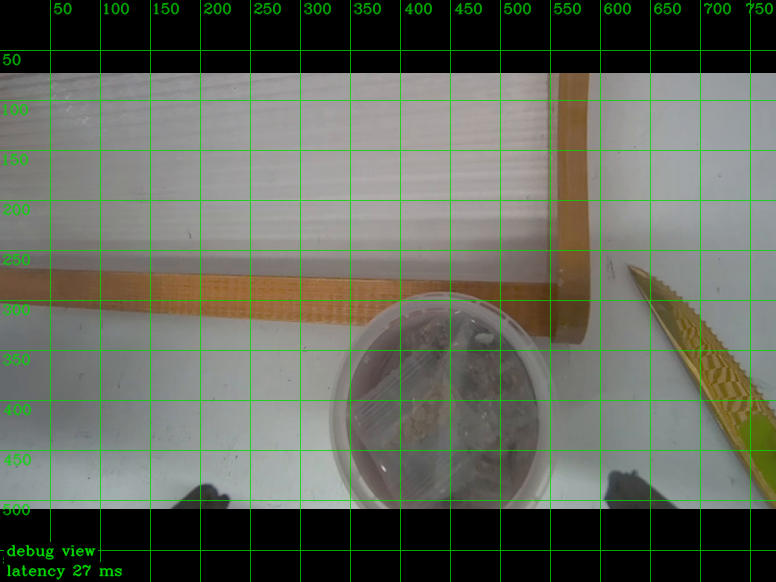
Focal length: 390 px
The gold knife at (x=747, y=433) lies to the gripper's right.
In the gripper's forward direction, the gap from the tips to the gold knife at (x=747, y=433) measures 4.9 centimeters.
